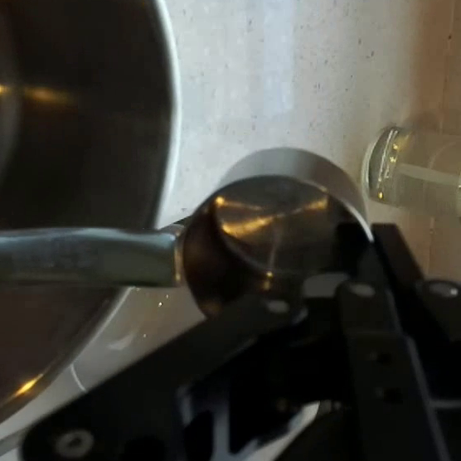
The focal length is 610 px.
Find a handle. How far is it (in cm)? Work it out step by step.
Location: (79, 255)
Endpoints: (51, 228), (51, 282)
Size in pixels = 282 - 228 = 54 px
Real size ≈ 1.6 cm
Depth = focal length * real size / size in pixels = 610 * 1.6 / 54 = 18.1 cm
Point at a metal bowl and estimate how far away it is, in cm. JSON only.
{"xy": [35, 31], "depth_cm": 23.0}
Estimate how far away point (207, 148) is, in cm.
36.7
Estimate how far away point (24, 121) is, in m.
0.251
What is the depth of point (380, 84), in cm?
50.8
